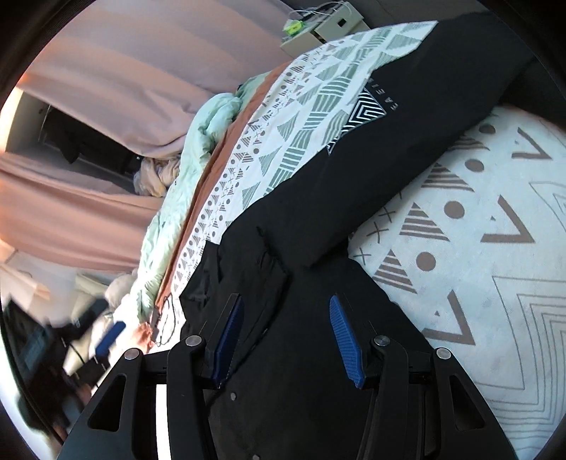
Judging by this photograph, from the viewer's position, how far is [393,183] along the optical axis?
0.552ft

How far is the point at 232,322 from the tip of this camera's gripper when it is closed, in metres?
0.046

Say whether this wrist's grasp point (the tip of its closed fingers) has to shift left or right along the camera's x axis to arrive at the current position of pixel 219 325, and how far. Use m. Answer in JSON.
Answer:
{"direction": "left", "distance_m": 0.029}

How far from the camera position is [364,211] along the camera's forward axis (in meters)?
0.189

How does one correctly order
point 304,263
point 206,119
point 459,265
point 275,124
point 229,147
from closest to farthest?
point 459,265 → point 304,263 → point 275,124 → point 229,147 → point 206,119

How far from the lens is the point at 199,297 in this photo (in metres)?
0.446

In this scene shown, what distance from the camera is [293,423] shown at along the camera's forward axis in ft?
0.548

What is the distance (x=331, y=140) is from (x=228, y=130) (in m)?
0.650

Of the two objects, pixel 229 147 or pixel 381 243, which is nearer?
pixel 381 243

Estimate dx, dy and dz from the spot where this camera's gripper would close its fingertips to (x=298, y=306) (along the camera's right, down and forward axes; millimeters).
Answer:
(12, 26, 85)

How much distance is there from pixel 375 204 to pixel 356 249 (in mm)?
46

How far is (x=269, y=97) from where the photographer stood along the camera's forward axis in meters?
0.529

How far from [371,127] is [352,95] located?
0.483ft

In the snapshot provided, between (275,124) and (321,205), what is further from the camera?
(275,124)

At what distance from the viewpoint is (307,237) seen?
22.7 cm

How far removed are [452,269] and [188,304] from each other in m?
0.505

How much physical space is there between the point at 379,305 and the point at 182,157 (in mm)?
1243

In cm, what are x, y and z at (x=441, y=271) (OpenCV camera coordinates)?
(11.4, 2.0, 13.0)

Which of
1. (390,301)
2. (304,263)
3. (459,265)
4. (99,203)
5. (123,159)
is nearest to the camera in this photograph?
(459,265)

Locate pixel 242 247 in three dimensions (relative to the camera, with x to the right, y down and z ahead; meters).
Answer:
(-0.069, 0.005, 0.346)

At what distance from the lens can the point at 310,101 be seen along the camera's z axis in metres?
0.360

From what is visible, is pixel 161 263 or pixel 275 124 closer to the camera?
pixel 275 124

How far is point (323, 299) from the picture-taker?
0.635ft

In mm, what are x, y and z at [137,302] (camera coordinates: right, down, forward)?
(-802, 312, 954)

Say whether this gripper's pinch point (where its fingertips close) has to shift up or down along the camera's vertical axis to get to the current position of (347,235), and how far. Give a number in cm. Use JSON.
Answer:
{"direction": "up", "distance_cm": 4.5}

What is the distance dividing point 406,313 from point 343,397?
0.087 meters

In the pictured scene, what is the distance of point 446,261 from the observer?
129mm
